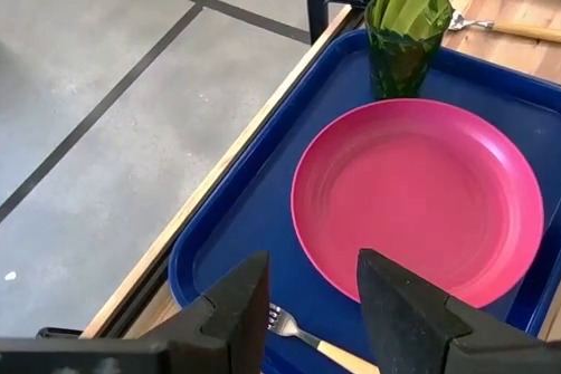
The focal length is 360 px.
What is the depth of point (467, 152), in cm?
41.6
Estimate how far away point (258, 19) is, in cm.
182.4
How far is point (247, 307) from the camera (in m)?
0.069
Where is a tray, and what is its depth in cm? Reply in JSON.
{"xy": [552, 121], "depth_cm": 43.2}
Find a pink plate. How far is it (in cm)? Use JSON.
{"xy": [415, 185], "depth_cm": 41.4}
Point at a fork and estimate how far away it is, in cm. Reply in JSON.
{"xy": [284, 327], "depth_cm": 37.3}
